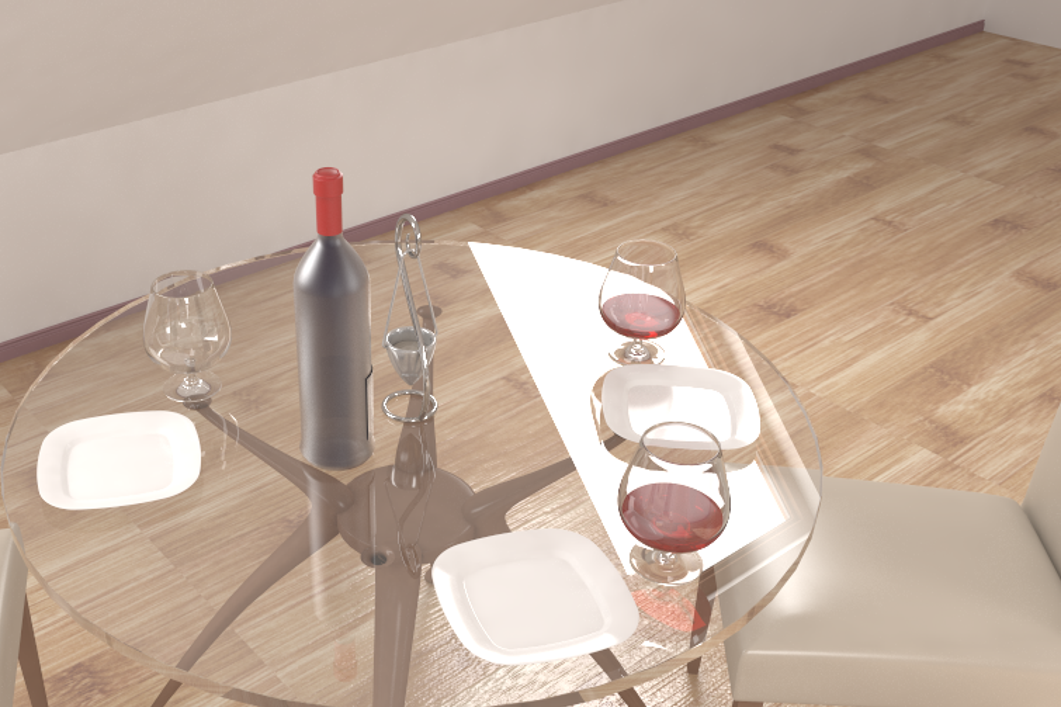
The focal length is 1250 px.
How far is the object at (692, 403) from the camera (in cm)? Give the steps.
Endpoints: (602, 398), (759, 413)
True size: about 23.5 cm
Apparent size = sqrt((759 - 602)^2 + (413 - 398)^2) = 158 px
Distance from the camera = focal length * true size / apparent size = 1250 * 23.5 / 158 = 185.9 cm
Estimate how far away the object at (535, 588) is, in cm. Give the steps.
Endpoints: (437, 597), (632, 597)
True size: about 23.6 cm
Apparent size = 632 - 437 = 195 px
Distance from the camera = focal length * true size / apparent size = 1250 * 23.6 / 195 = 151.3 cm
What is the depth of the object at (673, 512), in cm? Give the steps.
Endpoints: (673, 421), (673, 582)
True size: about 19.8 cm
Apparent size = 582 - 421 = 161 px
Distance from the camera = focal length * true size / apparent size = 1250 * 19.8 / 161 = 153.7 cm
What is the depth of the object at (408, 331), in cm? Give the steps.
Endpoints: (411, 214), (408, 424)
True size: about 30.5 cm
Apparent size = sqrt((411 - 408)^2 + (424 - 214)^2) = 210 px
Distance from the camera = focal length * true size / apparent size = 1250 * 30.5 / 210 = 181.5 cm
